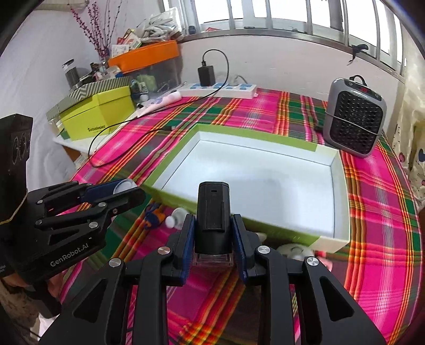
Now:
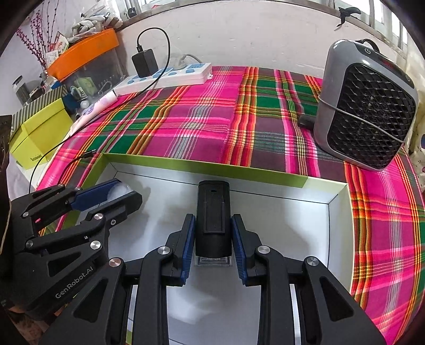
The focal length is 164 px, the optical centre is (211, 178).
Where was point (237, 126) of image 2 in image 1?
[278, 126]
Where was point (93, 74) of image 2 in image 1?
[156, 74]
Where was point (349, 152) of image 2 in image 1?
[343, 142]
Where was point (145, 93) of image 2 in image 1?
[206, 99]
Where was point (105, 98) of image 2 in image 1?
[172, 95]
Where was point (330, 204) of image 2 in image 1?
[332, 166]
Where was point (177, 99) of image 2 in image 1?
[235, 106]
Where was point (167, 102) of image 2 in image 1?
[228, 107]
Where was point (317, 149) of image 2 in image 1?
[324, 142]
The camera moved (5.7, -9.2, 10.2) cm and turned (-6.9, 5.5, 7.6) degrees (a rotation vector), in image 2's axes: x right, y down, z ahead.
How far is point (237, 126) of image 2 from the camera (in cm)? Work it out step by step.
Match in image 1: (278, 126)
Lens distortion: too large to triangulate
Depth by eye ≈ 19.4 cm
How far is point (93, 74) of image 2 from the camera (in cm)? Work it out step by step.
Match in image 1: (156, 74)
Lens distortion: too large to triangulate
Depth by eye ≈ 32.1 cm
